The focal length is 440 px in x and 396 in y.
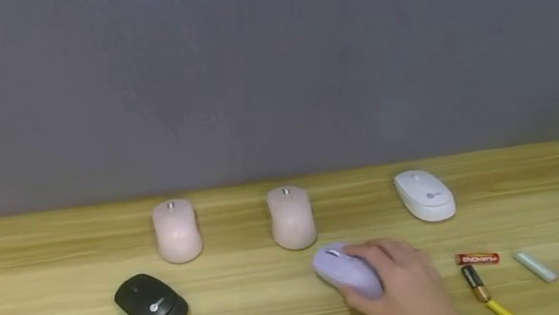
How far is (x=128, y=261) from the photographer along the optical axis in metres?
0.566

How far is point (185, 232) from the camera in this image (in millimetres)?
575

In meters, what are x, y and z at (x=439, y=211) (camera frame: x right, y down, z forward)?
(0.212, 0.080, 0.604)

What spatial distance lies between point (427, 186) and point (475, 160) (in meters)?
0.139

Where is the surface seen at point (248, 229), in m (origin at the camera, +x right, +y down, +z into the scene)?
(-0.043, 0.110, 0.605)

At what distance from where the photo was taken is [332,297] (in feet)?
1.705

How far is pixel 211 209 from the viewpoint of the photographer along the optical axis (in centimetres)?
63.3

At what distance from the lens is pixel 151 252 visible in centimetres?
58.2

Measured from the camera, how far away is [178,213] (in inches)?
23.27

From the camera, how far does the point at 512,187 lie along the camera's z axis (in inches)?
26.26

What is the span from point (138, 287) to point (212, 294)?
9.1cm

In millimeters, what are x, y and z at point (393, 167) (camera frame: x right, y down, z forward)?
(172, 19, 697)

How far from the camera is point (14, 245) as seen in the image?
0.583m

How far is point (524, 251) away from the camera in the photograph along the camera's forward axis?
0.569 meters

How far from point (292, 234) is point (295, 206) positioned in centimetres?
4.6
